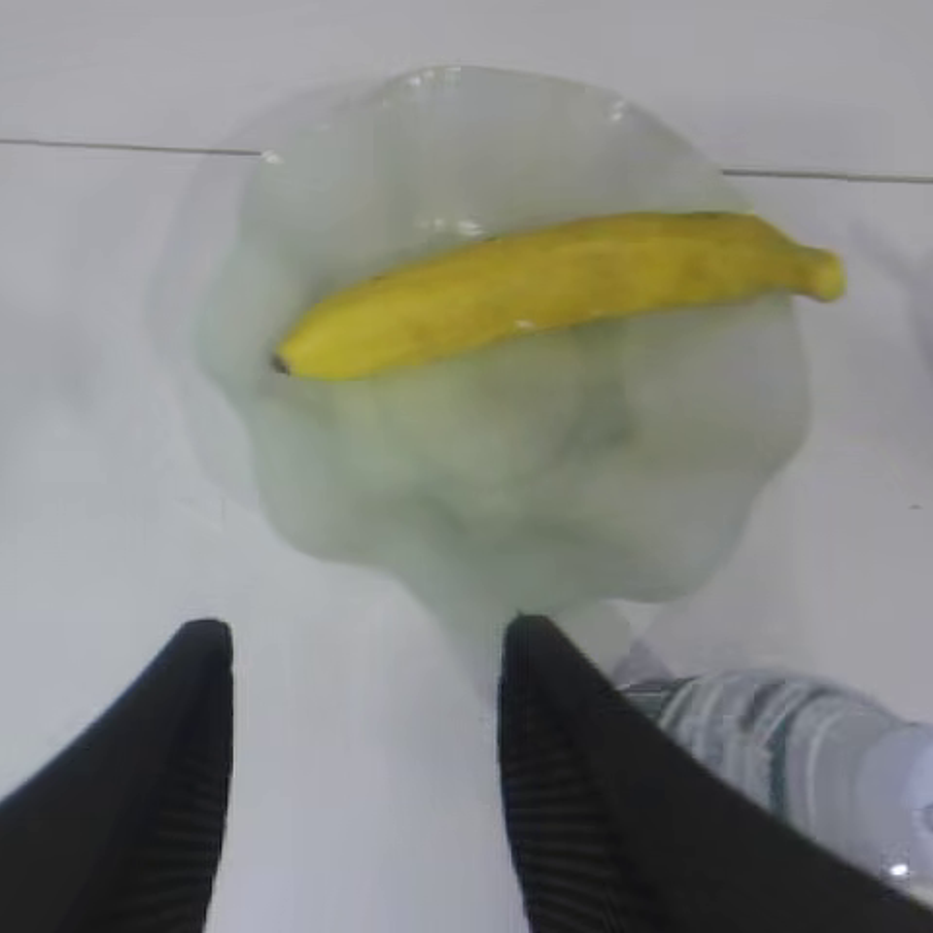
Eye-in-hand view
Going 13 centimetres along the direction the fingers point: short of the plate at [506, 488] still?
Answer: Yes
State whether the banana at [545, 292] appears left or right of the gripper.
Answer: Right
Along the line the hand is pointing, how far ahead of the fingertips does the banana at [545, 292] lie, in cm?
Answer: 26.0 centimetres
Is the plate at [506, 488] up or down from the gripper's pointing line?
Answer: Down
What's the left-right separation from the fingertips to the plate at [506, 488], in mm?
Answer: 58 millimetres to the right
